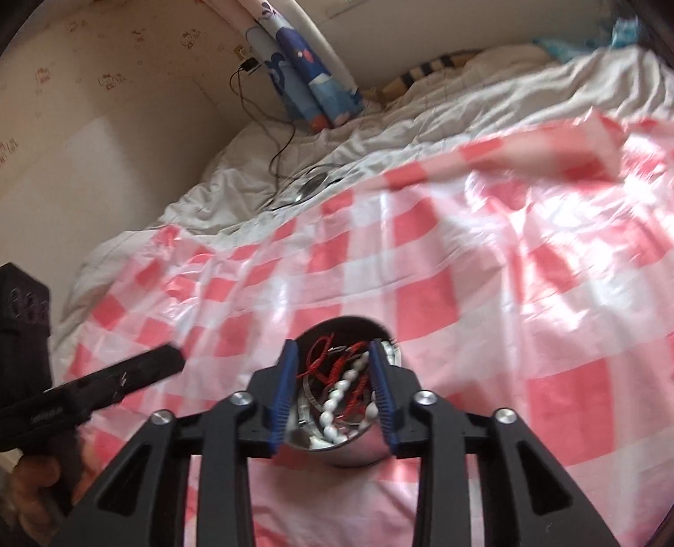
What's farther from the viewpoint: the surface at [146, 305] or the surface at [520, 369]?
The surface at [146, 305]
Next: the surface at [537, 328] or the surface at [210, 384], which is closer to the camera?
The surface at [537, 328]
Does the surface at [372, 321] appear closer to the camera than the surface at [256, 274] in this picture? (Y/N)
Y
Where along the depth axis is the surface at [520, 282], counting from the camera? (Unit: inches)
6.3 inches
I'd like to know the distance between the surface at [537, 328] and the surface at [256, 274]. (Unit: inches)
13.8 inches
